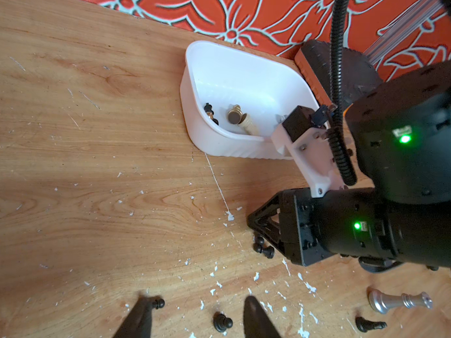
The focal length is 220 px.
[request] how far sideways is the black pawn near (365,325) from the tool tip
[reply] 22.8 centimetres right.
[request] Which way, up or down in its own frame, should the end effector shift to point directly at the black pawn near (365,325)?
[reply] Down.
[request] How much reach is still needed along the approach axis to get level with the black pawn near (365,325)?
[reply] Around 12.0 centimetres.
